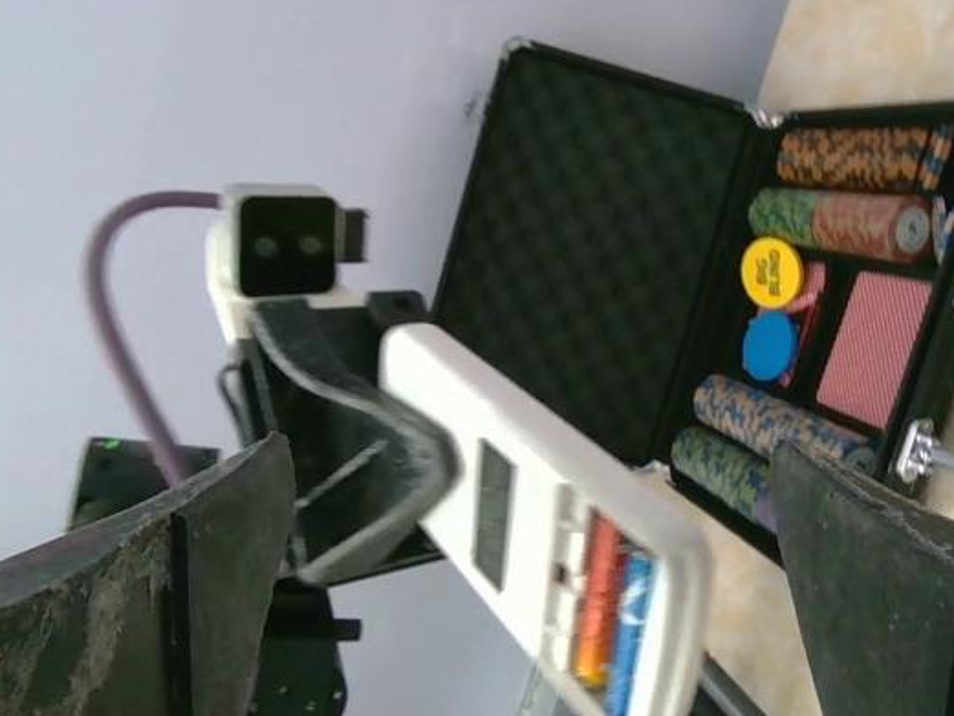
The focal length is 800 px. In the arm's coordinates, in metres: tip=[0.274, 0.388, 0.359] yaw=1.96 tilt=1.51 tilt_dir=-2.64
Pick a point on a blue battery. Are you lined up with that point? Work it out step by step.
Blue battery: pixel (634, 636)
Going straight down, the gripper lands at: (627, 477)
Error right in the picture ≈ -0.011 m
Error up in the picture ≈ -0.028 m
Picture right, in the arm's axes = (cos(yaw), sin(yaw)) = (cos(1.96), sin(1.96)) = (-0.379, 0.925)
Picture up, in the arm's axes = (-sin(yaw), cos(yaw)) = (-0.925, -0.379)
Move = error right * picture right + error up * picture up = -0.011 * (-0.379, 0.925) + (-0.028) * (-0.925, -0.379) = (0.030, 0.000) m
New position = tip + move = (0.274, 0.388) + (0.030, 0.000) = (0.304, 0.388) m
Length of the move = sqrt(0.030^2 + 0.000^2) = 0.030 m
Lined up (within 0.02 m)? 0.030 >= 0.02, so no
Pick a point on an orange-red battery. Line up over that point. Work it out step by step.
Orange-red battery: pixel (601, 601)
Going straight down, the gripper lands at: (627, 477)
Error right in the picture ≈ -0.018 m
Error up in the picture ≈ -0.020 m
Picture right, in the arm's axes = (cos(yaw), sin(yaw)) = (cos(1.96), sin(1.96)) = (-0.379, 0.925)
Picture up, in the arm's axes = (-sin(yaw), cos(yaw)) = (-0.925, -0.379)
Move = error right * picture right + error up * picture up = -0.018 * (-0.379, 0.925) + (-0.020) * (-0.925, -0.379) = (0.025, -0.009) m
New position = tip + move = (0.274, 0.388) + (0.025, -0.009) = (0.299, 0.379) m
Length of the move = sqrt(0.025^2 + (-0.009)^2) = 0.027 m
Lined up before the move (within 0.02 m)? 0.027 >= 0.02, so no
